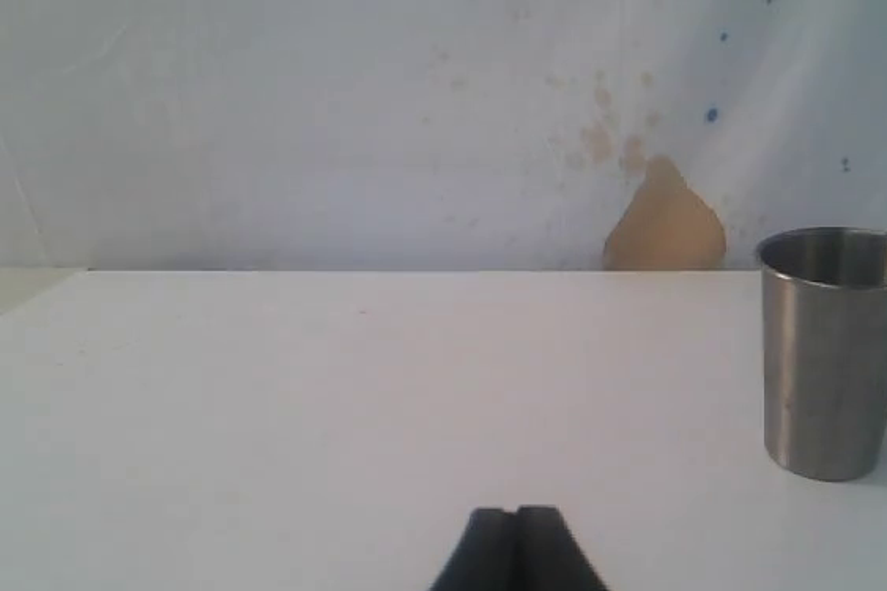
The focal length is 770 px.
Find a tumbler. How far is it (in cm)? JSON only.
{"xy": [840, 349], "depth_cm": 39.1}
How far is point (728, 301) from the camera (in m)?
0.659
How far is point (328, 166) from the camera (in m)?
0.719
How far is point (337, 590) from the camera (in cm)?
37.6
